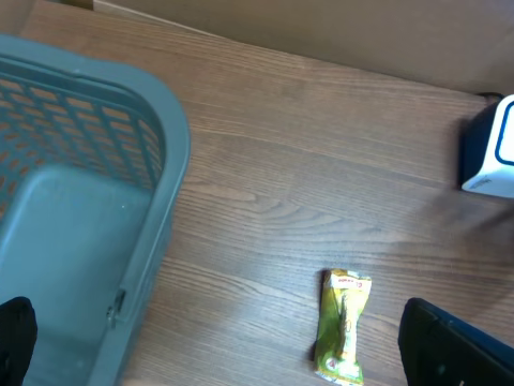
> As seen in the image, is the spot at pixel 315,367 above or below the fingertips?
The spot at pixel 315,367 appears below the fingertips in the image.
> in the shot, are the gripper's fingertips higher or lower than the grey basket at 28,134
The gripper's fingertips are lower in the shot.
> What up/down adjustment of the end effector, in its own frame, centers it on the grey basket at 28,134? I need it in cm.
Go 4.9 cm down.
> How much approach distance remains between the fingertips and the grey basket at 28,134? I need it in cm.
Around 34.0 cm forward.
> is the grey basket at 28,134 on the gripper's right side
No
